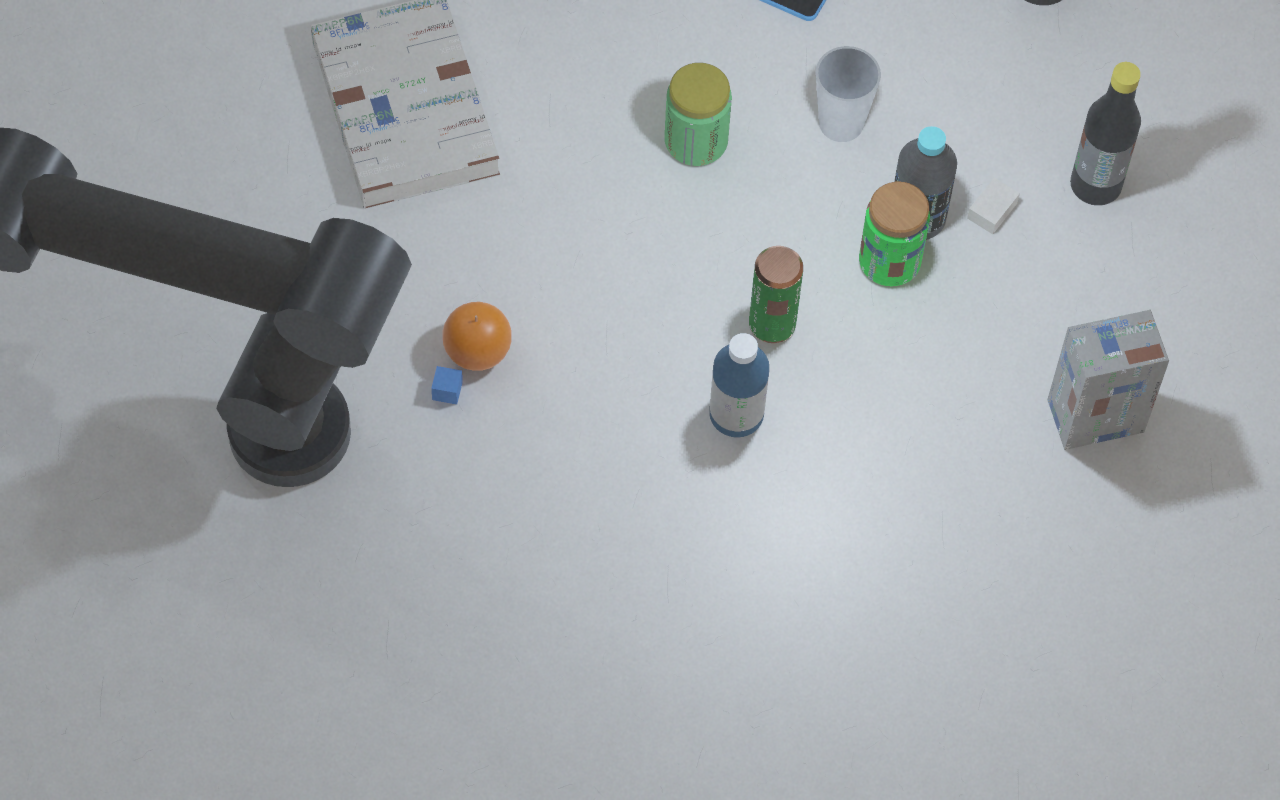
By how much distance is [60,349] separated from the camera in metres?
3.675

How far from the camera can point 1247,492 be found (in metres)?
3.625

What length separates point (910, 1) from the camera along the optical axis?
390.8 cm

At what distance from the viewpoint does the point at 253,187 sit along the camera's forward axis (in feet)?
12.383

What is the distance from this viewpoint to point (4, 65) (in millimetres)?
3842

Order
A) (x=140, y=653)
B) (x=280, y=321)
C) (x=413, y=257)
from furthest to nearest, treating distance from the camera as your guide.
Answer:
(x=413, y=257), (x=140, y=653), (x=280, y=321)

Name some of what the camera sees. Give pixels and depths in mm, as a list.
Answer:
- book (404,101): 3789 mm

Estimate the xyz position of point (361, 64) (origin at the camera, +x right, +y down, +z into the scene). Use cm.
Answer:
(-31.9, -38.5, 381.0)

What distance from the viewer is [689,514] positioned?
3.599 m

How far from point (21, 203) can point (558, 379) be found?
0.647 meters

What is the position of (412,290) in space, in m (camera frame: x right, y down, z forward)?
(-0.254, -0.122, 3.718)

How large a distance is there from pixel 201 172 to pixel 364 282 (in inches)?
23.73

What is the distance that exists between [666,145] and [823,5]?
0.272 m

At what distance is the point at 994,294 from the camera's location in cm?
373.1

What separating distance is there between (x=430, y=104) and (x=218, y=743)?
2.596 feet

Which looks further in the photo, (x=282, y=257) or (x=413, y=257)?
(x=413, y=257)

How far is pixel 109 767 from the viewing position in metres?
3.453

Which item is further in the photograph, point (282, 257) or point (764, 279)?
point (764, 279)
